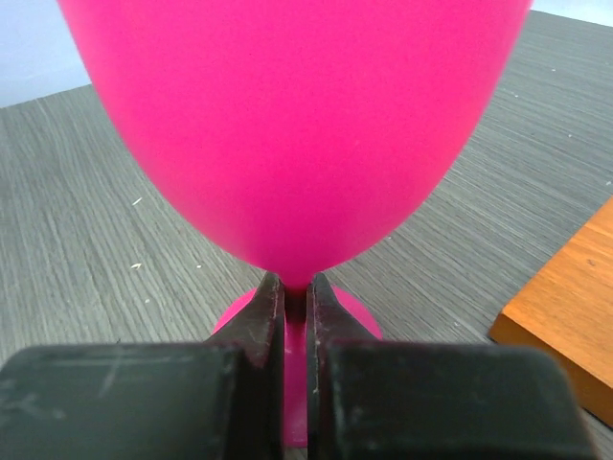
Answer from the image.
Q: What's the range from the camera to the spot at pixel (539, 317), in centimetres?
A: 14.4 cm.
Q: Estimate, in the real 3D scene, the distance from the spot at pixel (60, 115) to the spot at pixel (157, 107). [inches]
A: 13.3 in.
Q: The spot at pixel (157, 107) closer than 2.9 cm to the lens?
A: No.
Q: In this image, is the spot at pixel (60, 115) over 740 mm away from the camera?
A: No.
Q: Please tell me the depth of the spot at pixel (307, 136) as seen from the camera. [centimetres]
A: 6.5 cm.
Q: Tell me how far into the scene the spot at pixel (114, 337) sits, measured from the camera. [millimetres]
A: 170 mm.
